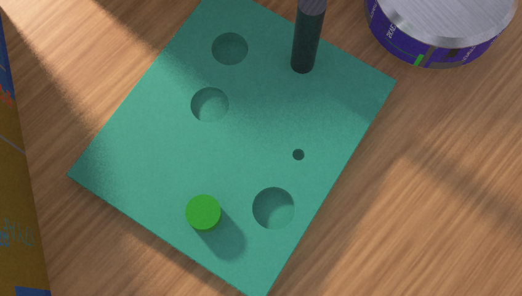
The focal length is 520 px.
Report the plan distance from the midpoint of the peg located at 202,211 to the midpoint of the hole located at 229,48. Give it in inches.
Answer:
roughly 4.0 in
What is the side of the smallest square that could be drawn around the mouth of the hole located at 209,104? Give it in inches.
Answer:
roughly 0.9 in
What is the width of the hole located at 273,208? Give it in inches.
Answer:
roughly 0.9 in
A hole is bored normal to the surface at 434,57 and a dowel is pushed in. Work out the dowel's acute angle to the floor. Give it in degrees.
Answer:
roughly 0°
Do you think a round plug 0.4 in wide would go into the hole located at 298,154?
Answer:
no
